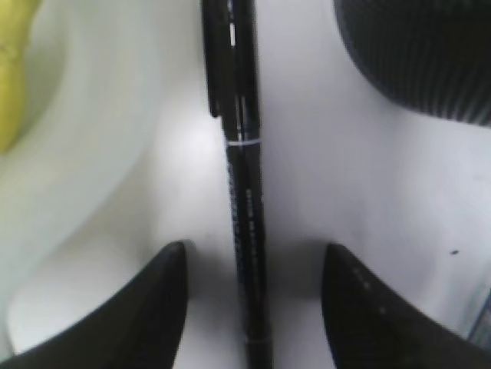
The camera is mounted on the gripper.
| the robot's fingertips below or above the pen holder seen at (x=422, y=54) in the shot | below |
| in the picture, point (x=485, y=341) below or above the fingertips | below |
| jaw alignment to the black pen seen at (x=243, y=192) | left by 0.003 meters, then up by 0.030 meters |
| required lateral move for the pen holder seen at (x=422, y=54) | right |
